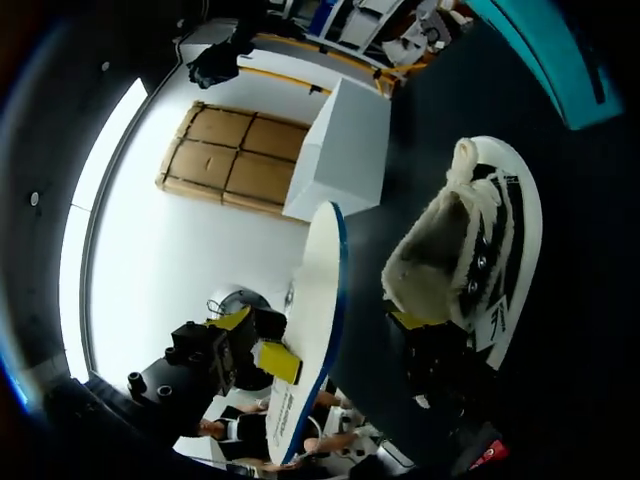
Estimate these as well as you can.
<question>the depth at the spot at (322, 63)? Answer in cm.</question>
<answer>155.0cm</answer>
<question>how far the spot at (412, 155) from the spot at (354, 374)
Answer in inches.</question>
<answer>15.8in</answer>
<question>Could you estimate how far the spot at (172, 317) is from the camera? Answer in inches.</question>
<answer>49.6in</answer>
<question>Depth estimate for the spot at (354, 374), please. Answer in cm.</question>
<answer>31.4cm</answer>
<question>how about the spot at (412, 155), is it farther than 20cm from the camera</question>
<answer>Yes</answer>
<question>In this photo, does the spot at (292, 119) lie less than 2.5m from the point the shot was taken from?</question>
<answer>Yes</answer>
